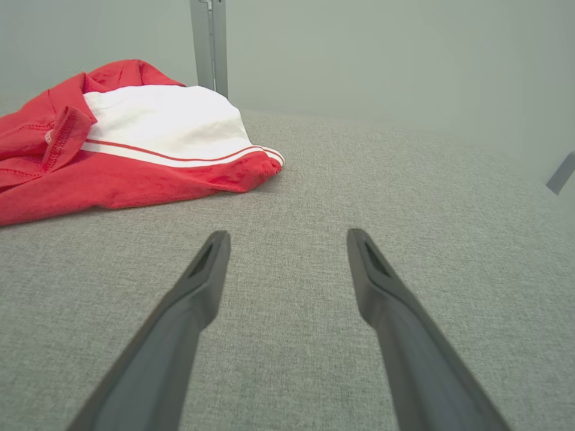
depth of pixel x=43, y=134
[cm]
It's roughly 22.4 cm from the lens.
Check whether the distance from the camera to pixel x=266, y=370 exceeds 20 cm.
no
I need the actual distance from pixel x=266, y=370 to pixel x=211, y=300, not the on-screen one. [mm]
Around 95 mm, point to point.
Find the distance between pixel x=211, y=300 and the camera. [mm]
About 83 mm from the camera.
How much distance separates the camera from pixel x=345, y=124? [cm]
It's 42.4 cm away.
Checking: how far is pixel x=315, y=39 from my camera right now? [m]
Pixel x=315, y=39 sits about 0.656 m away.
